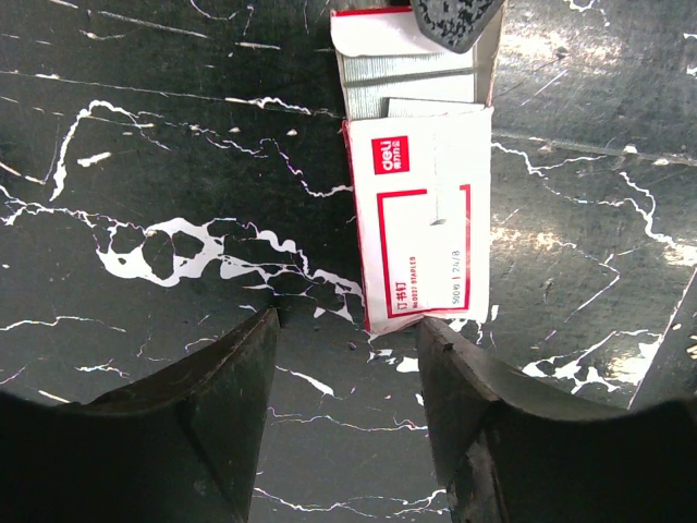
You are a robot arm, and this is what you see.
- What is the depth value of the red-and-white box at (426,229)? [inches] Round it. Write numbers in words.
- five inches
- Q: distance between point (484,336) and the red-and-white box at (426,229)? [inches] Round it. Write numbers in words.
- two inches
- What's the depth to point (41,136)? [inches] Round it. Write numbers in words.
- five inches
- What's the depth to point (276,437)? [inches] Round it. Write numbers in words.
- seven inches
